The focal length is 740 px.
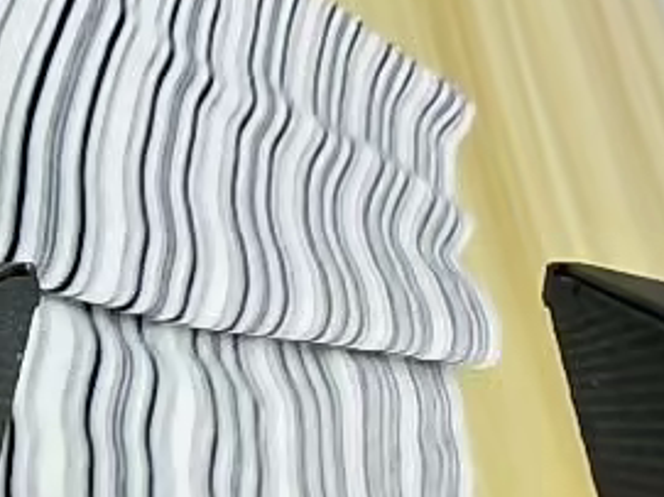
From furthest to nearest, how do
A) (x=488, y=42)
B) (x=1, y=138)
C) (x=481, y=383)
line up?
(x=488, y=42) → (x=481, y=383) → (x=1, y=138)

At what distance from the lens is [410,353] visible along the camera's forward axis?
0.906 ft

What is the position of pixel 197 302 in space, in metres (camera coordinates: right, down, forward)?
(-0.038, 0.015, 0.207)

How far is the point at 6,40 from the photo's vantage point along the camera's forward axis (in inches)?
7.48

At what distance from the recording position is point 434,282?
1.010ft

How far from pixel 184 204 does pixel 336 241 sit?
68 mm

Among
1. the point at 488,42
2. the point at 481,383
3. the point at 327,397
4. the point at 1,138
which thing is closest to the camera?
the point at 1,138

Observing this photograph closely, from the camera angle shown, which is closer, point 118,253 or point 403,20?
point 118,253

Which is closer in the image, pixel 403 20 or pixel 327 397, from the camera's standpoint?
pixel 327 397

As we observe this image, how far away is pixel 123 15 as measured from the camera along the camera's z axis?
0.746ft

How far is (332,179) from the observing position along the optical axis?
0.282 meters

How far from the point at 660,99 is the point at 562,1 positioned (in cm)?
17.5

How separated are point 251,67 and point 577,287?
0.646ft

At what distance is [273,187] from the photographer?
255 millimetres

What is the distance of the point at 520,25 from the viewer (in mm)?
488

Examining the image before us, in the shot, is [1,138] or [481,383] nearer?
[1,138]

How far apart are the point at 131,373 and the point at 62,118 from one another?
70mm

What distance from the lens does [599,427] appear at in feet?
0.296

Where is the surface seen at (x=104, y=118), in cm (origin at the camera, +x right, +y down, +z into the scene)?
(-6.4, -3.7, 20.7)

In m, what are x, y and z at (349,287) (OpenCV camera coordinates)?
(0.006, 0.014, 0.264)

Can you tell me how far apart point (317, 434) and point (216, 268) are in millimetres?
60

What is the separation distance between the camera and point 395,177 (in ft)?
1.038

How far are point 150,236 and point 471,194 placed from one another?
0.200 m
